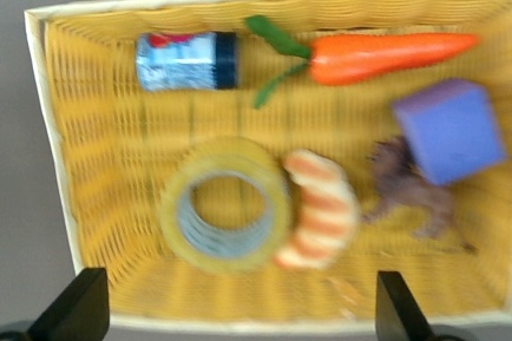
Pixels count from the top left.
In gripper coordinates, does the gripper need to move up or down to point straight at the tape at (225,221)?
down
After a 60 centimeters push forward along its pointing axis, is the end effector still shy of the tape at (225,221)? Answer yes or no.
no
